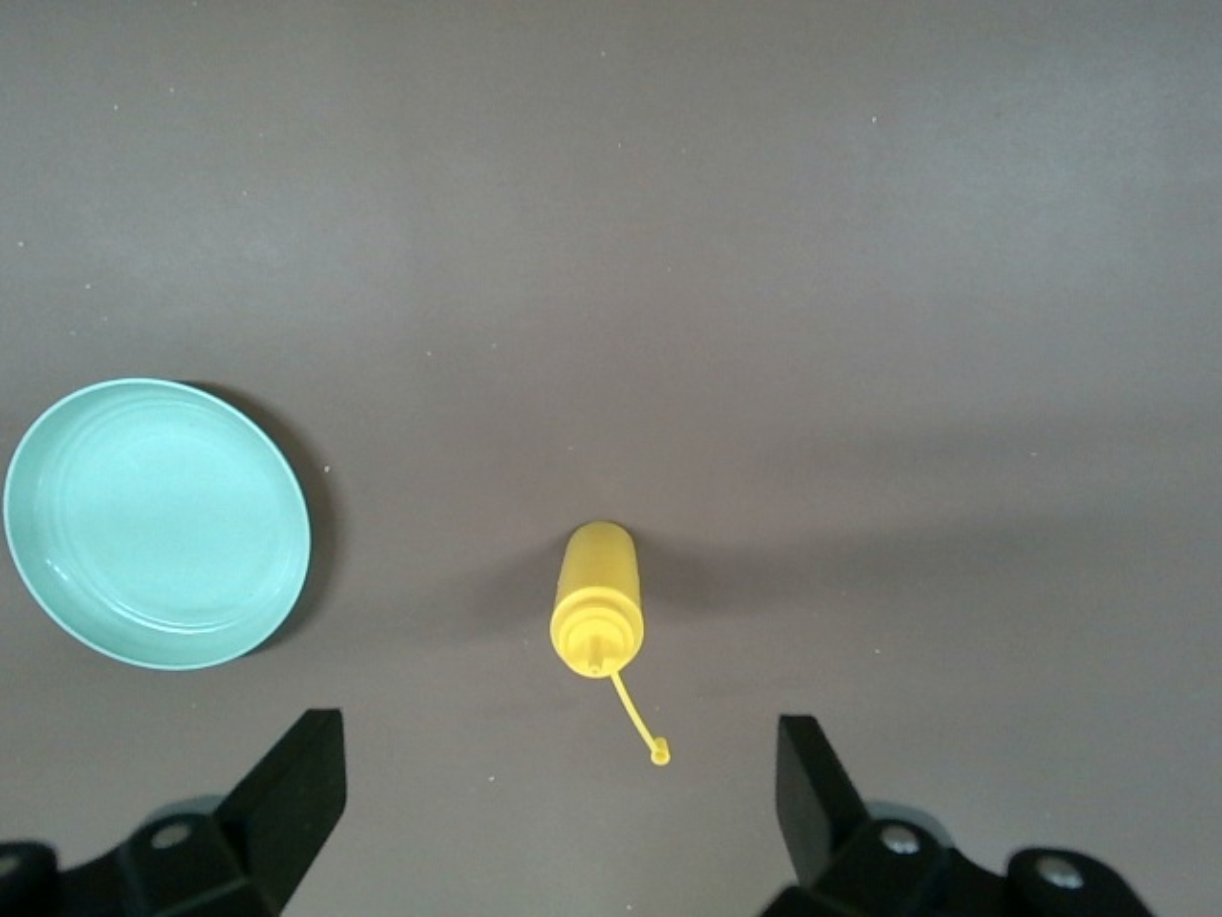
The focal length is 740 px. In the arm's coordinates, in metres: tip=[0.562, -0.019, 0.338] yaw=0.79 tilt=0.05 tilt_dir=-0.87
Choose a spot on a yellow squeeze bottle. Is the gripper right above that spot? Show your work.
Yellow squeeze bottle: pixel (596, 619)
Spot straight below the gripper: (596, 467)
Offset right in the picture ≈ 0.002 m
Offset up in the picture ≈ -0.049 m
Picture right, in the arm's axes = (cos(yaw), sin(yaw)) = (cos(0.79), sin(0.79)) = (0.704, 0.710)
Picture up, in the arm's axes = (-sin(yaw), cos(yaw)) = (-0.710, 0.704)
Move = offset right × picture right + offset up × picture up = 0.002 × (0.704, 0.710) + (-0.049) × (-0.710, 0.704) = (0.036, -0.033) m
New position = tip + move = (0.562, -0.019) + (0.036, -0.033) = (0.598, -0.052) m
Distance to move = √(0.036² + (-0.033)²) = 0.049 m
Lined up (within 0.02 m)? 0.049 ≥ 0.02, so no
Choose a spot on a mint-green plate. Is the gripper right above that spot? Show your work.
Mint-green plate: pixel (159, 520)
Spot straight below the gripper: (596, 467)
Offset right in the picture ≈ -0.299 m
Offset up in the picture ≈ -0.031 m
Picture right, in the arm's axes = (cos(yaw), sin(yaw)) = (cos(0.79), sin(0.79)) = (0.704, 0.710)
Picture up, in the arm's axes = (-sin(yaw), cos(yaw)) = (-0.710, 0.704)
Move = offset right × picture right + offset up × picture up = -0.299 × (0.704, 0.710) + (-0.031) × (-0.710, 0.704) = (-0.188, -0.234) m
New position = tip + move = (0.562, -0.019) + (-0.188, -0.234) = (0.374, -0.253) m
Distance to move = √((-0.188)² + (-0.234)²) = 0.300 m
Lined up (within 0.02 m)? 0.300 ≥ 0.02, so no
